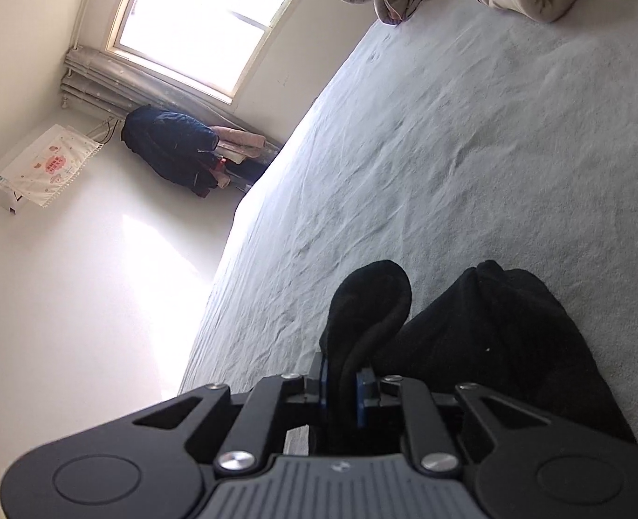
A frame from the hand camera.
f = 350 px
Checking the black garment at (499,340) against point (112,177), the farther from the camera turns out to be point (112,177).
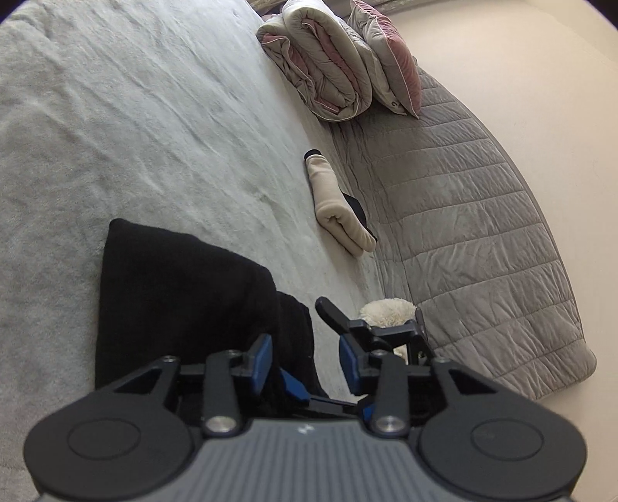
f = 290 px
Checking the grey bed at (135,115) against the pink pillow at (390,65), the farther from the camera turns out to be the pink pillow.
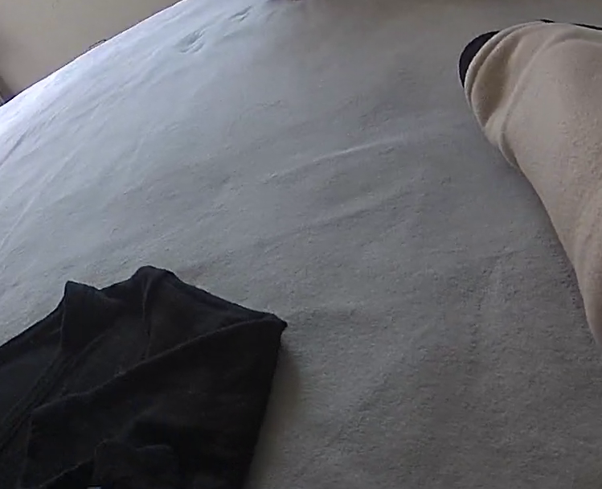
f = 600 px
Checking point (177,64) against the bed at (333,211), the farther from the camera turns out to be point (177,64).
